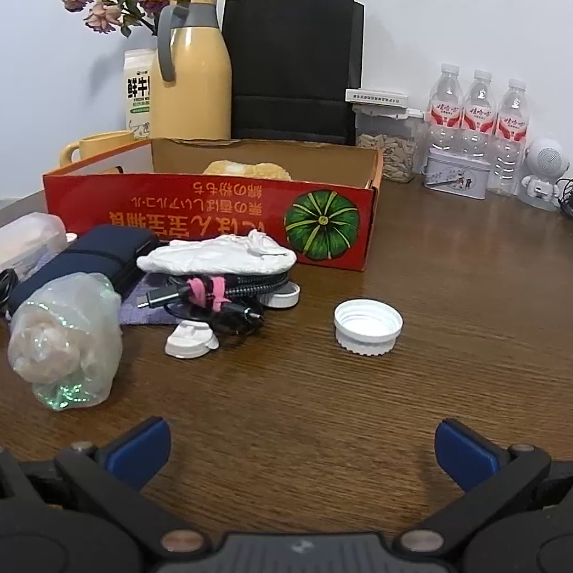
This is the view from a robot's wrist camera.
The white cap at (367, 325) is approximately 40 millimeters in width.
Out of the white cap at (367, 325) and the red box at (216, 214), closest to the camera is the white cap.
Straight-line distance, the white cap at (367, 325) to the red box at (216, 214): 167 millimeters.
